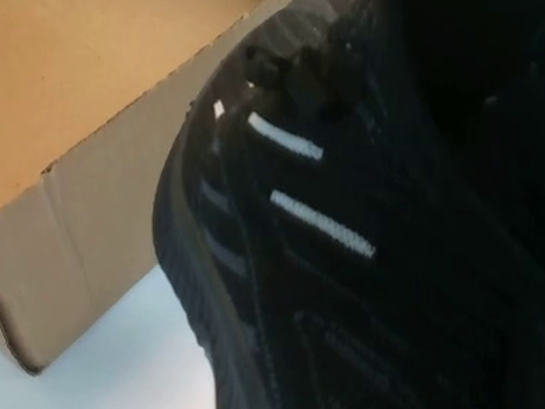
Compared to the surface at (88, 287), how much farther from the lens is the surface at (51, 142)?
8.4 centimeters

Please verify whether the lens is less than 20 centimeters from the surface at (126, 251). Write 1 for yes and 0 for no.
0

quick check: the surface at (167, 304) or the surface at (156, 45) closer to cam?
the surface at (167, 304)

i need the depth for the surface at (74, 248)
32.4 centimeters

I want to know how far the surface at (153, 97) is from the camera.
30.2 centimeters

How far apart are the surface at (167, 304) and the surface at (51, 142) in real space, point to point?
11.2 centimeters

